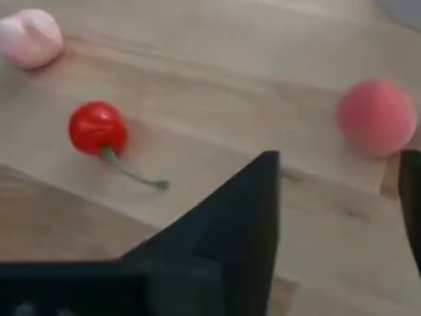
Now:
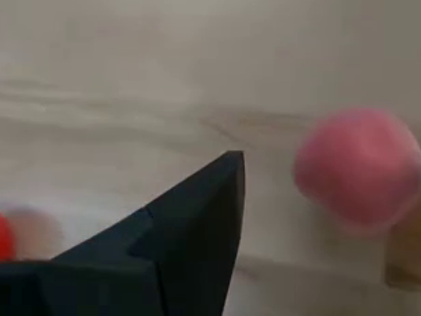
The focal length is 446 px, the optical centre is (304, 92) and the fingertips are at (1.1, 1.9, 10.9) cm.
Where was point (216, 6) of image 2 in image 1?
[291, 23]
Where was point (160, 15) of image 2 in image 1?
[251, 22]
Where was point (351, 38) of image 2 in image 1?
[378, 55]
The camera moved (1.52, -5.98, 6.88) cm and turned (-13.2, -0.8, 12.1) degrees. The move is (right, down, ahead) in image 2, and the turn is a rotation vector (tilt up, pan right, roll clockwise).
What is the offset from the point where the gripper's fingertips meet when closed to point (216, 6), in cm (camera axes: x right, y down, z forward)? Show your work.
Same point in image 1: (291, 23)
Lens distortion: small
Corrected for the turn = (291, 23) rotated by (13.2, 0.8, -12.1) degrees = (270, -83)
Parallax in y = -83 - 6 = -89 px
Pixels from centre = -83 - 92 = -175 px
Depth = (focal length × move down - pixels from centre × move ahead) / parallax = (446 × (-5.98) - (-175) × 6.88) / (-89) = (-2667.08 - (-1204)) / (-89) = -1463.08 / (-89) = 16.4 cm
Right of the camera = (x - centre x) × depth / focal length = (216 - 304) × 16.4 / 446 = -3.2 cm
Down from the camera = (y - centre y) × depth / focal length = (6 - 92) × 16.4 / 446 = -3.2 cm
Offset = (right, down, depth) - fingertips = (-3.2, -3.2, 16.4) - (1.1, 1.9, 10.9) = (-4.3, -5.1, 5.5) cm
Between the fingers? no
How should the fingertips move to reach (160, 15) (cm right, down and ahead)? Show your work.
Same point in image 1: (251, 22)
Lens distortion: small
Corrected for the turn = (251, 22) rotated by (13.2, 0.8, -12.1) degrees = (229, -75)
Parallax in y = -75 - 15 = -90 px
Pixels from centre = -75 - 92 = -167 px
Depth = (focal length × move down - pixels from centre × move ahead) / parallax = (446 × (-5.98) - (-167) × 6.88) / (-90) = (-2667.08 - (-1148.96)) / (-90) = -1518.12 / (-90) = 16.9 cm
Right of the camera = (x - centre x) × depth / focal length = (160 - 304) × 16.9 / 446 = -5.5 cm
Down from the camera = (y - centre y) × depth / focal length = (15 - 92) × 16.9 / 446 = -2.9 cm
Offset = (right, down, depth) - fingertips = (-5.5, -2.9, 16.9) - (1.1, 1.9, 10.9) = (-6.6, -4.8, 6.0) cm
Between the fingers? no
